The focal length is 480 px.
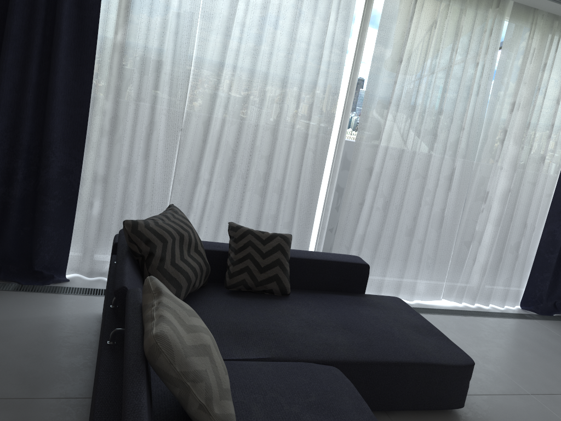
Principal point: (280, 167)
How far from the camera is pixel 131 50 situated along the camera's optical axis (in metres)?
3.17

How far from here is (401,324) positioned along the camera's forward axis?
2.79 m

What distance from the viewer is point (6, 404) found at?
200 centimetres

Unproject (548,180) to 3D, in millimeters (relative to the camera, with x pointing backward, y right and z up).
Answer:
(-4333, 2396, -114)

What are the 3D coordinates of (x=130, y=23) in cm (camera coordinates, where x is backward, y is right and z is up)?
(-309, -96, 92)

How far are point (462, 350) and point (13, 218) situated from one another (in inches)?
110

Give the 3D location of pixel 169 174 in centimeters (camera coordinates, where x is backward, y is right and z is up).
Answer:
(-337, -77, -5)

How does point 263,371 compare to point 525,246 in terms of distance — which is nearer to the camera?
point 263,371

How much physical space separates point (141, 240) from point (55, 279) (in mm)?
1243

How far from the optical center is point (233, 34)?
11.0ft

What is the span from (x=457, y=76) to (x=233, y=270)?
7.84 feet

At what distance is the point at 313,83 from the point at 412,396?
2.12 meters

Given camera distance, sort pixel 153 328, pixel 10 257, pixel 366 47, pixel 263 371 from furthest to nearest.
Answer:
pixel 366 47 > pixel 10 257 > pixel 263 371 > pixel 153 328

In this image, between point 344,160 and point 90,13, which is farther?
point 344,160

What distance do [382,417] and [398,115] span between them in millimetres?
2199

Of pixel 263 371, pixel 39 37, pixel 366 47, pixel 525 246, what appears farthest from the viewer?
pixel 525 246

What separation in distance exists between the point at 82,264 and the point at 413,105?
8.78 ft

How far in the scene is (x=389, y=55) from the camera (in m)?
3.68

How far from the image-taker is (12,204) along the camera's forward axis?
3045 millimetres

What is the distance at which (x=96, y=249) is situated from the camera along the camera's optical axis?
10.8 feet

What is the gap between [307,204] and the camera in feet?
12.2

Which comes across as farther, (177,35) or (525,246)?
(525,246)

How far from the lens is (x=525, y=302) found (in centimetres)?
449
